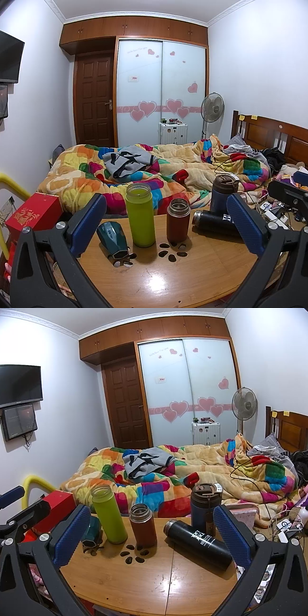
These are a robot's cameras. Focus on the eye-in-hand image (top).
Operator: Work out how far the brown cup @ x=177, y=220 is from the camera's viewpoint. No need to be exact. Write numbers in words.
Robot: thirty-two centimetres
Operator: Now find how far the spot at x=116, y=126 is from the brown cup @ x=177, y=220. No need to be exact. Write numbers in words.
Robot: two hundred ten centimetres
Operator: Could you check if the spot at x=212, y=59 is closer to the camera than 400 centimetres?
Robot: yes
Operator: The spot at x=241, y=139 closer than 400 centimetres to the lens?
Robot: yes
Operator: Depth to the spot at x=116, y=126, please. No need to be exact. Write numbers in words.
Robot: two hundred twenty-three centimetres
